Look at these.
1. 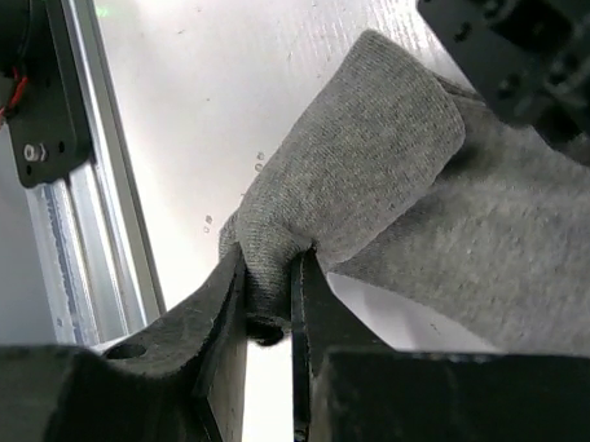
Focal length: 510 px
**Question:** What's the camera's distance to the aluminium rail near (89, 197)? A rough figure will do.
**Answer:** Roughly 29 cm

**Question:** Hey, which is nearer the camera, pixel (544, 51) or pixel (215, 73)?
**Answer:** Pixel (544, 51)

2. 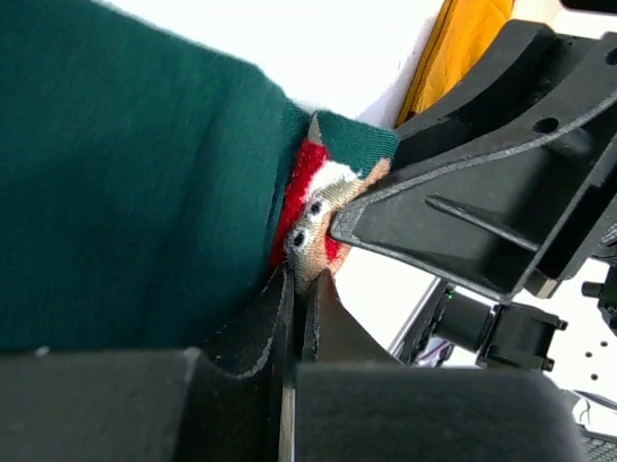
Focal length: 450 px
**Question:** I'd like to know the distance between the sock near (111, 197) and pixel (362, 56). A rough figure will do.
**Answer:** Roughly 11 cm

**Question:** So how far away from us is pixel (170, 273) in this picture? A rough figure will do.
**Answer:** Roughly 11 cm

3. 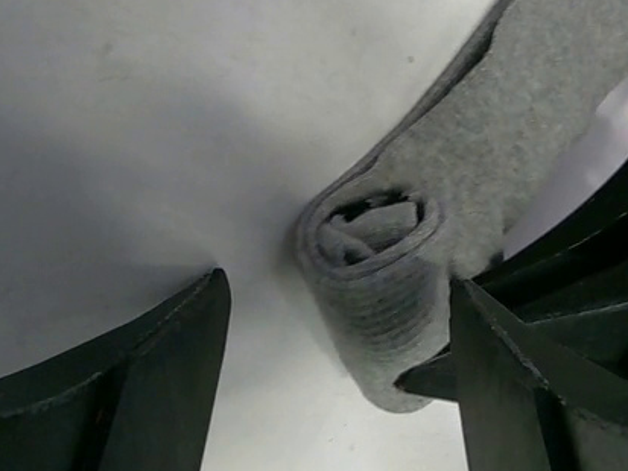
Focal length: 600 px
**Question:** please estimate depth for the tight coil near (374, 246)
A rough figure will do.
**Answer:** Roughly 16 cm

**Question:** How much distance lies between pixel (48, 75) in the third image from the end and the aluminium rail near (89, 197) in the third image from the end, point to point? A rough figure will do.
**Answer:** Roughly 7 cm

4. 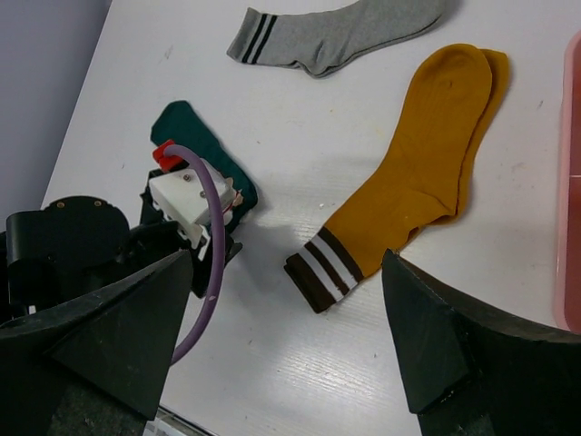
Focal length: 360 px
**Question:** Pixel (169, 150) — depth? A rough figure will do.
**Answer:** Roughly 27 cm

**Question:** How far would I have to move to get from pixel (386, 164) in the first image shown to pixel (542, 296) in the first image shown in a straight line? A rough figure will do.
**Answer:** Roughly 5 cm

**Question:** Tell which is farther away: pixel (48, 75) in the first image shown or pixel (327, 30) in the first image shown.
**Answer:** Pixel (48, 75) in the first image shown

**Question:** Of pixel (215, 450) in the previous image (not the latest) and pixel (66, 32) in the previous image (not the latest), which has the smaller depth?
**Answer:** Pixel (66, 32) in the previous image (not the latest)

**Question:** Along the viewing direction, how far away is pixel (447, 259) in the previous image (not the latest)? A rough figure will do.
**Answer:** Roughly 18 cm

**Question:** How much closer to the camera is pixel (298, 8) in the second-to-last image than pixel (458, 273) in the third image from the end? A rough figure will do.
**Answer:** 4 cm

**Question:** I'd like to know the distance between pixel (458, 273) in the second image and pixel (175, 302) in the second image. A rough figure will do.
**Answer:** Roughly 10 cm

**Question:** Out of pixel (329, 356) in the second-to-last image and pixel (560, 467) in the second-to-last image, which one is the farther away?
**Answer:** Pixel (329, 356) in the second-to-last image

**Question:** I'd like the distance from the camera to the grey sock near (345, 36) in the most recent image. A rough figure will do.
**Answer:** Roughly 44 cm

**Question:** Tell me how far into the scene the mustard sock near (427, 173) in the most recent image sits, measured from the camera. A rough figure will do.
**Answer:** Roughly 35 cm

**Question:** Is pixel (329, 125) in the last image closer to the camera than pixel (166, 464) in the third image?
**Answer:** No

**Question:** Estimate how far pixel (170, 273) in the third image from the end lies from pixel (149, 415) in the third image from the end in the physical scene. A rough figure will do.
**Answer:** Roughly 9 cm

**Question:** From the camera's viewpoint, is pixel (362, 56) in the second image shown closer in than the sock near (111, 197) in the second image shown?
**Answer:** No

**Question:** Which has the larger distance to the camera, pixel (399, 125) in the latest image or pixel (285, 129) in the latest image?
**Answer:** Pixel (285, 129) in the latest image

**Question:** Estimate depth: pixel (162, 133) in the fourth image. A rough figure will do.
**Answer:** Roughly 57 cm

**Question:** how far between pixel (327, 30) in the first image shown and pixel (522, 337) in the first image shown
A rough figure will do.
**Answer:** Roughly 13 cm

